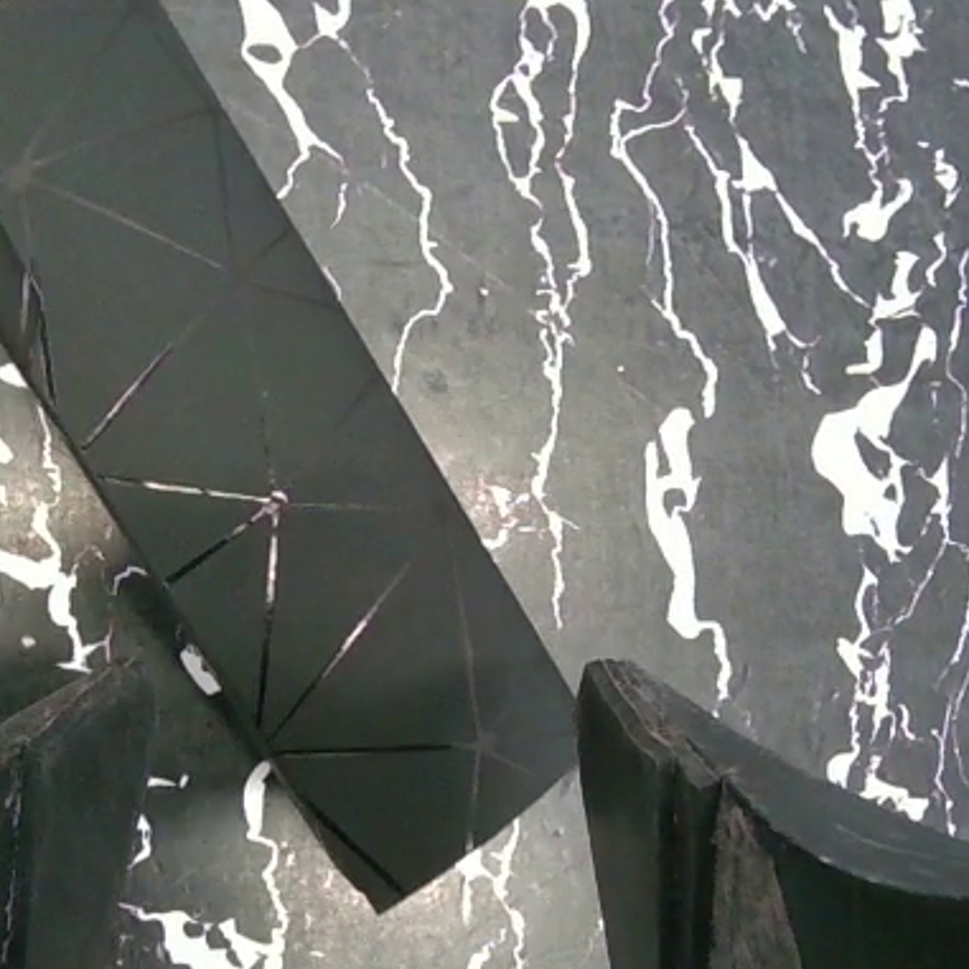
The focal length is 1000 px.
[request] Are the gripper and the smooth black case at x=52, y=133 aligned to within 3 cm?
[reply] No.
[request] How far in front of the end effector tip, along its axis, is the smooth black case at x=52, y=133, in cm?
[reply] 7.2
